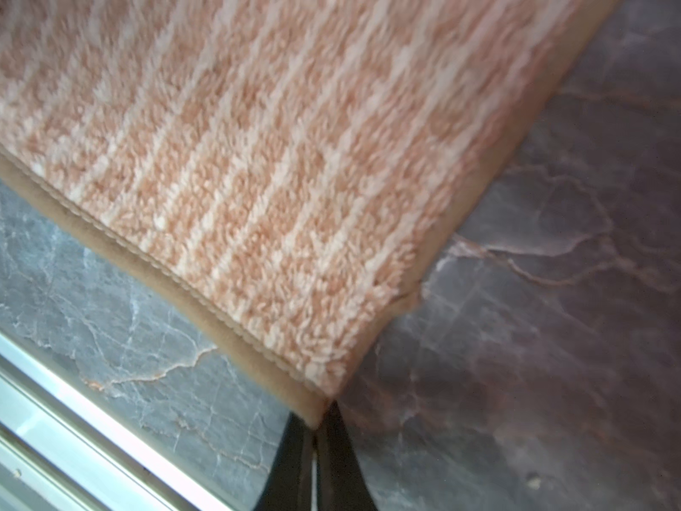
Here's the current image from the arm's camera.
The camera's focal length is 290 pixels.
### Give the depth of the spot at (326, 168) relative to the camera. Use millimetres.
85 millimetres.

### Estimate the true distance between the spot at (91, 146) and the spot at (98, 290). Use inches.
1.9 inches.

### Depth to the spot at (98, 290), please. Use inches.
3.9 inches.

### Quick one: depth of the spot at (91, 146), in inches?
3.5 inches.

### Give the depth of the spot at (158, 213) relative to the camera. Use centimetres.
9.0 centimetres.

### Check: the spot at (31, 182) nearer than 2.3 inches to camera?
No.

